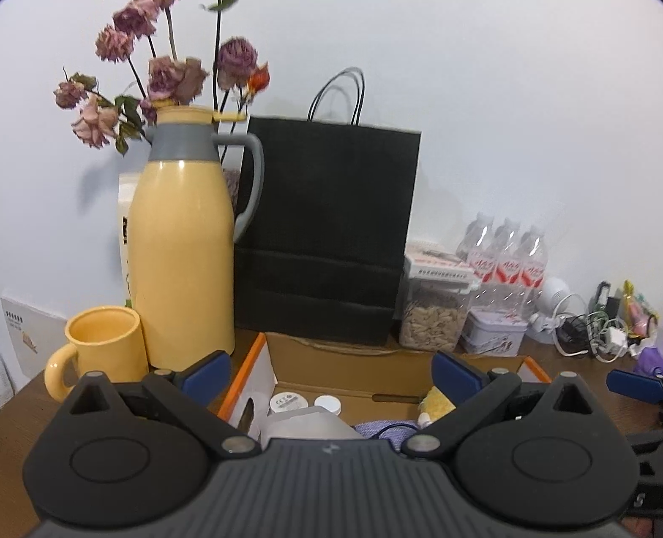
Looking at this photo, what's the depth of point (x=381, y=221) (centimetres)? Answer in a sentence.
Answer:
Point (x=381, y=221) sits 44.3 cm from the camera.
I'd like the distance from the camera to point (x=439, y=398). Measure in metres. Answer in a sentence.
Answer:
Seen from the camera, point (x=439, y=398) lies at a depth of 0.287 m.
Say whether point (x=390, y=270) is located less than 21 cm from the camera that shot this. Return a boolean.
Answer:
False
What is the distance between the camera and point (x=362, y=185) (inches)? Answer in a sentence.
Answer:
Point (x=362, y=185) lies at roughly 17.1 in from the camera.
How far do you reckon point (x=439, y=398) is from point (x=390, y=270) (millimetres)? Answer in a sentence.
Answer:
Point (x=390, y=270) lies at a distance from point (x=439, y=398) of about 214 mm.
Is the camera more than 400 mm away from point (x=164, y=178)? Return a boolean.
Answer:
False
